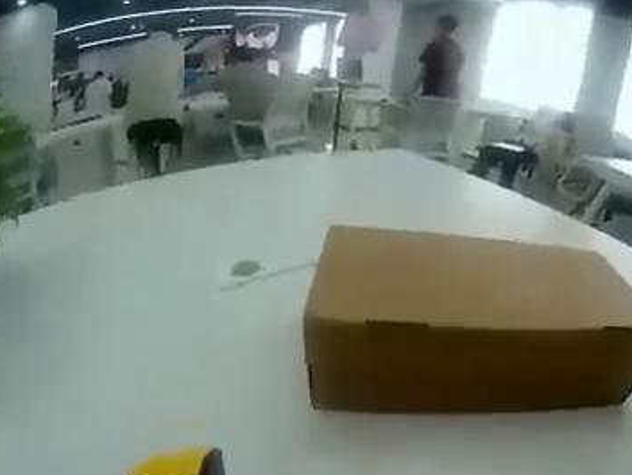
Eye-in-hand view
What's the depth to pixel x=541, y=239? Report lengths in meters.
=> 0.593 m
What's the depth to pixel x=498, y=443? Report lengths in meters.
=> 0.232 m
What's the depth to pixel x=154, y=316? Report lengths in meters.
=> 0.398 m
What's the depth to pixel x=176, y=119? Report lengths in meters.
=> 2.373 m
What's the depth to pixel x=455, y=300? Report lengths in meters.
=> 0.253 m
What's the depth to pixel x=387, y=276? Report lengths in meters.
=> 0.284 m
